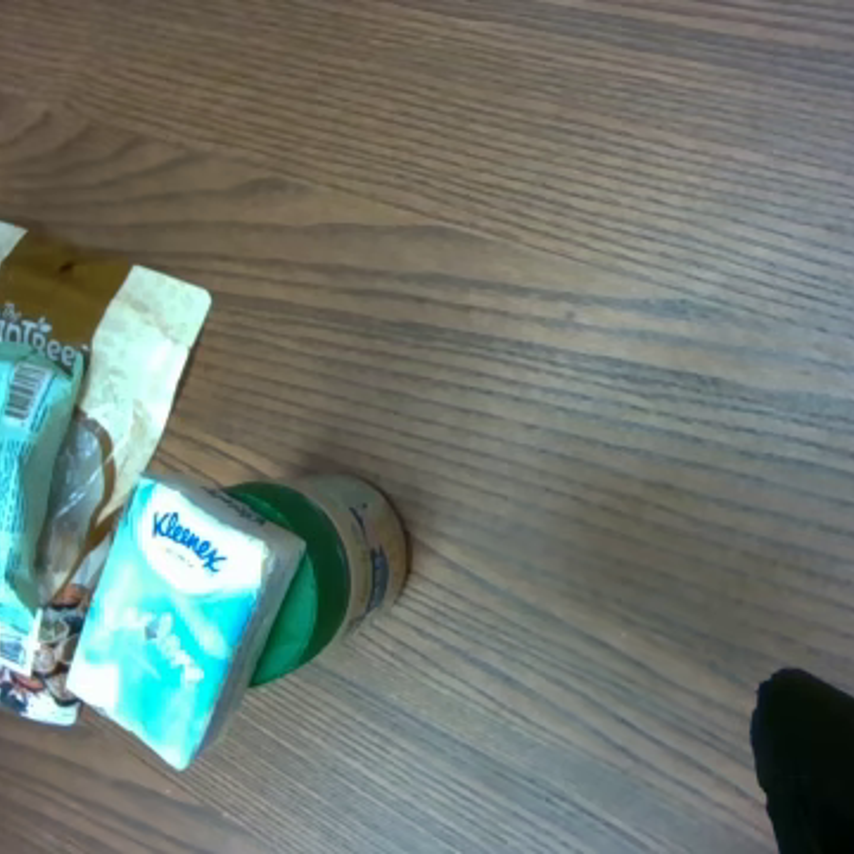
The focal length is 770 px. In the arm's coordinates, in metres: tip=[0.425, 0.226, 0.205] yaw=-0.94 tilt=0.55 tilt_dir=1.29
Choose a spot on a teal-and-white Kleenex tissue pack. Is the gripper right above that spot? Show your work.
Teal-and-white Kleenex tissue pack: at (200, 565)
Going straight down, the gripper lands at: (583, 514)
Offset right in the picture ≈ -0.095 m
Offset up in the picture ≈ -0.008 m
Picture right, in the arm's axes = (cos(yaw), sin(yaw)) = (cos(-0.94), sin(-0.94)) = (0.590, -0.808)
Picture up, in the arm's axes = (-sin(yaw), cos(yaw)) = (0.808, 0.590)
Move = offset right × picture right + offset up × picture up = -0.095 × (0.590, -0.808) + (-0.008) × (0.808, 0.590) = (-0.063, 0.072) m
Target = tip + move = (0.425, 0.226) + (-0.063, 0.072) = (0.362, 0.298) m
Length of the move = √((-0.063)² + 0.072²) = 0.096 m
Lined up (within 0.02 m)? 0.096 ≥ 0.02, so no
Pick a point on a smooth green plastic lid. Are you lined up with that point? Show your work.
Smooth green plastic lid: at (311, 615)
Going straight down, the gripper lands at: (583, 514)
Offset right in the picture ≈ -0.074 m
Offset up in the picture ≈ -0.027 m
Picture right, in the arm's axes = (cos(yaw), sin(yaw)) = (cos(-0.94), sin(-0.94)) = (0.590, -0.808)
Picture up, in the arm's axes = (-sin(yaw), cos(yaw)) = (0.808, 0.590)
Move = offset right × picture right + offset up × picture up = -0.074 × (0.590, -0.808) + (-0.027) × (0.808, 0.590) = (-0.065, 0.044) m
Target = tip + move = (0.425, 0.226) + (-0.065, 0.044) = (0.360, 0.270) m
Length of the move = √((-0.065)² + 0.044²) = 0.078 m
Lined up (within 0.02 m)? 0.078 ≥ 0.02, so no
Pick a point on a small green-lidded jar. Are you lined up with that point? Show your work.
Small green-lidded jar: at (328, 508)
Going straight down, the gripper lands at: (583, 514)
Offset right in the picture ≈ -0.081 m
Offset up in the picture ≈ 0.004 m
Picture right, in the arm's axes = (cos(yaw), sin(yaw)) = (cos(-0.94), sin(-0.94)) = (0.590, -0.808)
Picture up, in the arm's axes = (-sin(yaw), cos(yaw)) = (0.808, 0.590)
Move = offset right × picture right + offset up × picture up = -0.081 × (0.590, -0.808) + 0.004 × (0.808, 0.590) = (-0.045, 0.068) m
Target = tip + move = (0.425, 0.226) + (-0.045, 0.068) = (0.380, 0.294) m
Length of the move = √((-0.045)² + 0.068²) = 0.082 m
Lined up (within 0.02 m)? 0.082 ≥ 0.02, so no
